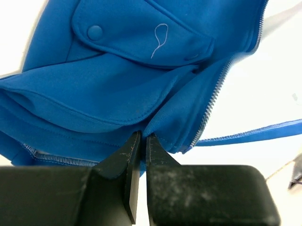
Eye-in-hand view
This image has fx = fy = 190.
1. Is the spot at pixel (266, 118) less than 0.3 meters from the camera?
no
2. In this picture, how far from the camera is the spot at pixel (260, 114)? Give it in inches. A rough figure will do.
roughly 16 inches
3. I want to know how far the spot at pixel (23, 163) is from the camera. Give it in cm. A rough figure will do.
roughly 19 centimeters
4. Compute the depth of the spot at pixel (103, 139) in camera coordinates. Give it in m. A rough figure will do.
roughly 0.18 meters
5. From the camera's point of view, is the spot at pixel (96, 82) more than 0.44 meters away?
no
